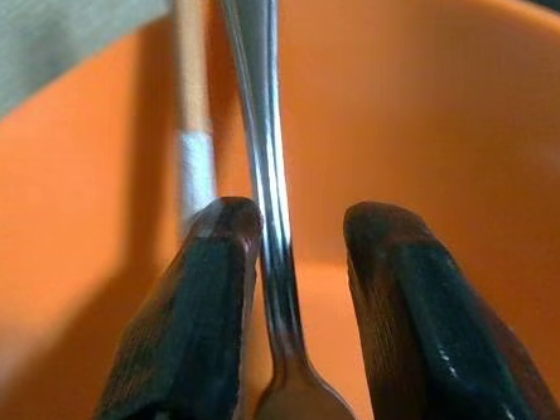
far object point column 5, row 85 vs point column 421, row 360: Point column 5, row 85
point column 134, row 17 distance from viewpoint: 22.5 cm
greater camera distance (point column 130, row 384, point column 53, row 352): Point column 53, row 352
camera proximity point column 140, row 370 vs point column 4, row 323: Point column 140, row 370
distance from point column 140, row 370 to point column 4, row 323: 7.3 cm
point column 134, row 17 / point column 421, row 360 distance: 21.0 cm
